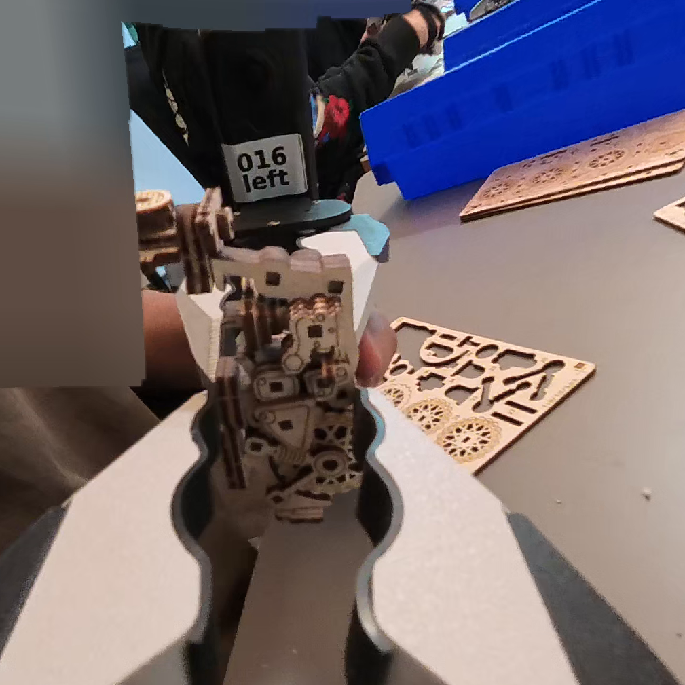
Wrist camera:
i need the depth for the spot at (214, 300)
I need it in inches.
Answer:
~7.3 inches.
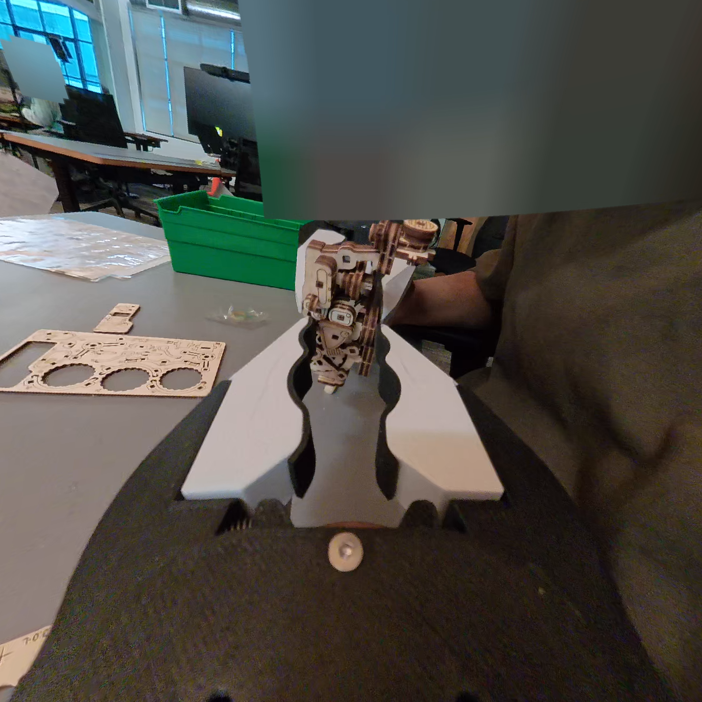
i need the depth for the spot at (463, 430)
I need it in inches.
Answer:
~3.1 inches.
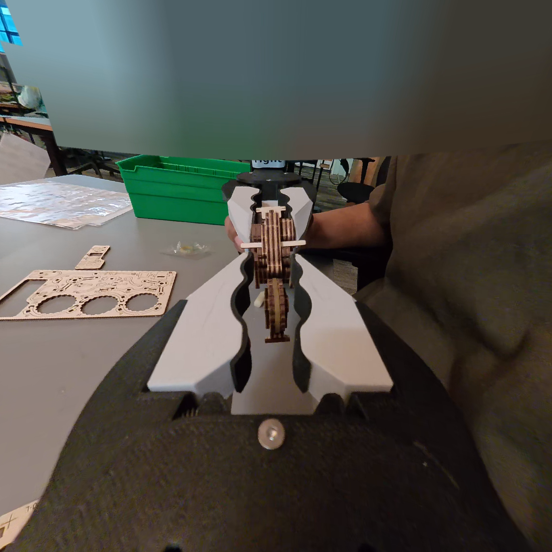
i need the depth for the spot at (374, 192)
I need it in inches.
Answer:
~15.2 inches.
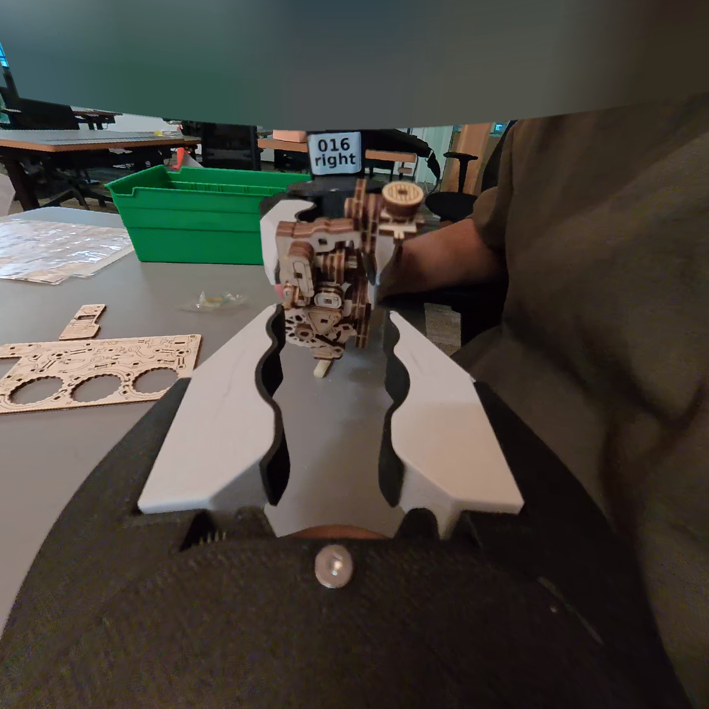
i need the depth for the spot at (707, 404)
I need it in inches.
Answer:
~5.0 inches.
